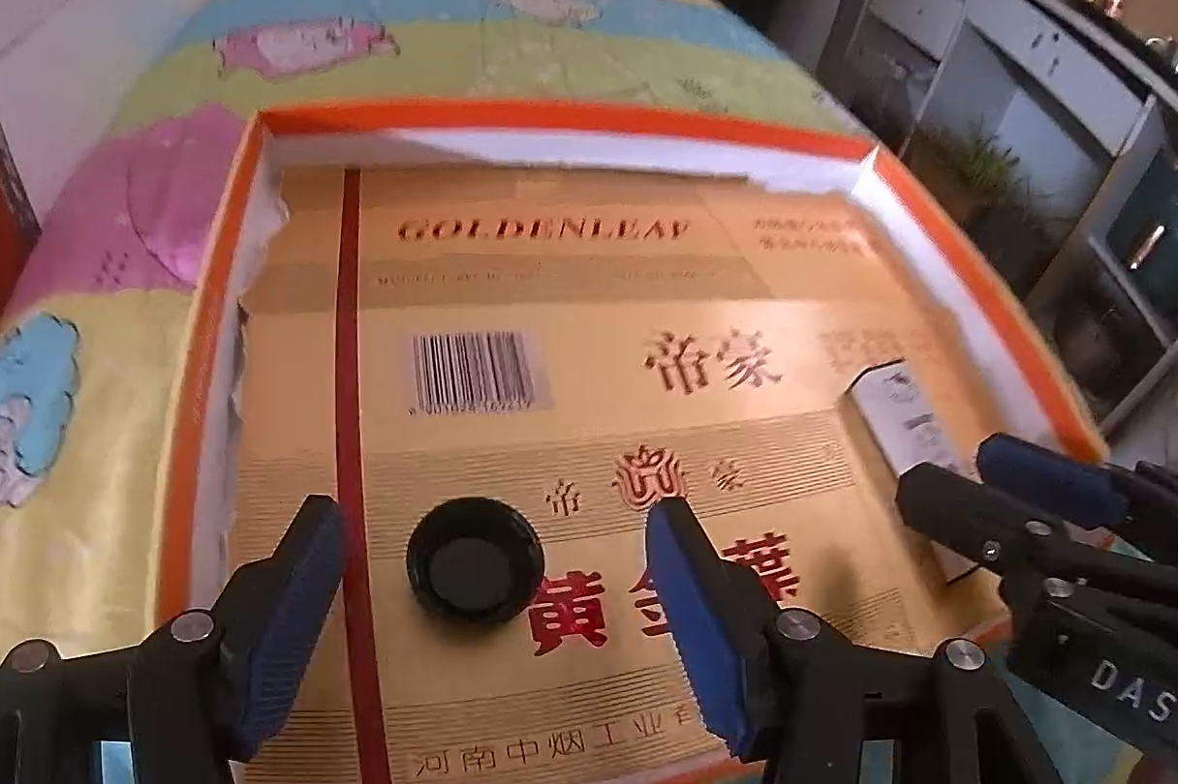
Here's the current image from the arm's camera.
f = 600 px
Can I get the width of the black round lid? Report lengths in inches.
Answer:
1.2 inches
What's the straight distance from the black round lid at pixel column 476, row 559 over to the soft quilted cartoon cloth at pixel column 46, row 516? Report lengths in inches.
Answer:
4.7 inches
